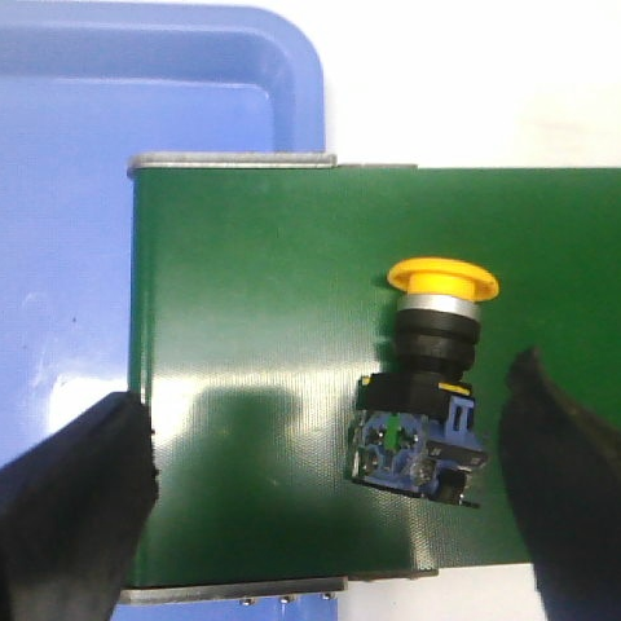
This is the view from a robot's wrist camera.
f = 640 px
In the gripper's frame of reference, is the blue tray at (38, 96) up or down from the jaws' axis, and how much? Reply in plain English.
The end-effector-frame vertical offset from the gripper line to the blue tray comes out to 1.9 in up.
How much distance separates the camera from the blue tray? Reply in plain English.
The camera sees the blue tray at a depth of 11.6 in.
Figure out whether the blue tray lies left or right of the hand. Reply in plain English.
To grasp the blue tray, the jaws have to slide left.
